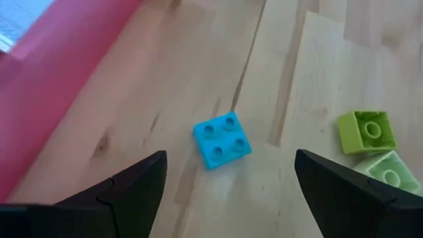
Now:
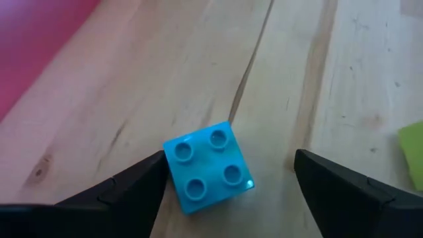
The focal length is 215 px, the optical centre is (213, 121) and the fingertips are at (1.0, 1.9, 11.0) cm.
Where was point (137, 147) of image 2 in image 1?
[170, 130]
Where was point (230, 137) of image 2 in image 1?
[236, 122]
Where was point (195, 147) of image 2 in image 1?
[215, 128]
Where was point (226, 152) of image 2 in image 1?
[234, 131]
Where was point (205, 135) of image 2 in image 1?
[222, 120]
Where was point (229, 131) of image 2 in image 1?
[235, 118]
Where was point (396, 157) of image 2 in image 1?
[335, 135]
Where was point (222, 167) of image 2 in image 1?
[233, 139]
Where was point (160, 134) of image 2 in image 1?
[186, 121]
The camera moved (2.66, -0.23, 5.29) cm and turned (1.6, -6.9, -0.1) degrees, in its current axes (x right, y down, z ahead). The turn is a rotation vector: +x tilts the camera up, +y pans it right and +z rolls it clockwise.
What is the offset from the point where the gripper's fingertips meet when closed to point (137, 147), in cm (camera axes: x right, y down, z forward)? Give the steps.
In image 1: (170, 130)
Lens distortion: small
Without the rotation = (170, 130) rotated by (-1.6, 6.9, 0.1) degrees = (196, 136)
Parallax in x = 196 - 137 = 59 px
Pixels from centre = 196 - 213 = -17 px
Depth = (focal length * move right - pixels from centre * move ahead) / parallax = (215 * 2.66 - (-17) * 5.29) / 59 = (571.9 - (-89.93)) / 59 = 661.83 / 59 = 11.2 cm
Right of the camera = (x - centre x) * depth / focal length = (137 - 213) * 11.2 / 215 = -4.0 cm
Down from the camera = (y - centre y) * depth / focal length = (147 - 121) * 11.2 / 215 = 1.4 cm
From the fingertips = (right, down, depth) - fingertips = (-4.0, 1.4, 11.2) - (1.0, 1.9, 11.0) = (-5.0, -0.5, 0.2) cm
Is that point where the fingertips would close? maybe
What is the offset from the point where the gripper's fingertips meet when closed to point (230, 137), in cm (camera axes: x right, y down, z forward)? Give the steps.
In image 1: (236, 122)
Lens distortion: small
Without the rotation = (236, 122) rotated by (-1.6, 6.9, 0.1) degrees = (263, 128)
Parallax in x = 263 - 230 = 33 px
Pixels from centre = 263 - 213 = 50 px
Depth = (focal length * move right - pixels from centre * move ahead) / parallax = (215 * 2.66 - 50 * 5.29) / 33 = (571.9 - 264.5) / 33 = 307.4 / 33 = 9.3 cm
Right of the camera = (x - centre x) * depth / focal length = (230 - 213) * 9.3 / 215 = 0.7 cm
Down from the camera = (y - centre y) * depth / focal length = (137 - 121) * 9.3 / 215 = 0.7 cm
From the fingertips = (right, down, depth) - fingertips = (0.7, 0.7, 9.3) - (1.0, 1.9, 11.0) = (-0.3, -1.2, -1.7) cm
Is that point where the fingertips would close? maybe
